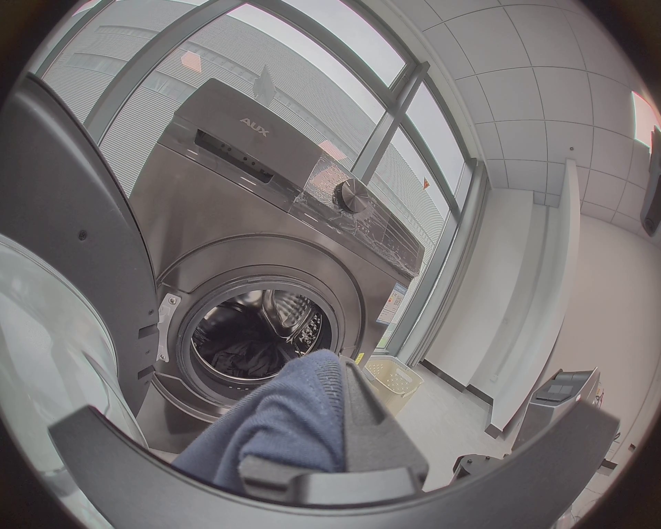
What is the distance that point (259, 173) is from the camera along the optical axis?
0.220 m

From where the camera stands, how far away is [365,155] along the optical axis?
43.46 inches

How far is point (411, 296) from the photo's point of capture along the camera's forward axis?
2003 mm

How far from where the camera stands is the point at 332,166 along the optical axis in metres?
0.270

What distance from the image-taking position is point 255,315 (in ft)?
1.896

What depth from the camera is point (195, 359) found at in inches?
10.93

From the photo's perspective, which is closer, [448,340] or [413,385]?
[413,385]

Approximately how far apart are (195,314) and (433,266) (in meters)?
2.262

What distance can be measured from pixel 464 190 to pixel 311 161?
2599 millimetres

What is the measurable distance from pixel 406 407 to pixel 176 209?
1.579 m

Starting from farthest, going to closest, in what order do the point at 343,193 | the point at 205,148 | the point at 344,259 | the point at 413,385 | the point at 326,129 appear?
the point at 326,129, the point at 413,385, the point at 344,259, the point at 343,193, the point at 205,148

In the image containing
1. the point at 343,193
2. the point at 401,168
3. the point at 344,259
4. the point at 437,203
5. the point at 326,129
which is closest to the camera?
the point at 343,193

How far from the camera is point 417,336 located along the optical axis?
6.069 feet

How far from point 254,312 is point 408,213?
5.096ft

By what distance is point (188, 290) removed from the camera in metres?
0.219

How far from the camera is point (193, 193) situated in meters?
0.188

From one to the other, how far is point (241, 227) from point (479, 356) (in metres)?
2.681

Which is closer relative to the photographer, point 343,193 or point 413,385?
point 343,193

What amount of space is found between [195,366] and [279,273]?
251 millimetres

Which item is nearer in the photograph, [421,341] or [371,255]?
[371,255]

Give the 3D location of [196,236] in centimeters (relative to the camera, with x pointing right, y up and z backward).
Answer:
(-18.0, 3.7, -20.6)

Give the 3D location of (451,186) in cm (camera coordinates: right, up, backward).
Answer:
(149.8, 95.7, -185.9)

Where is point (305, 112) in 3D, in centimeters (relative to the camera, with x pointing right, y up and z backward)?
(-15.1, 92.7, -88.5)
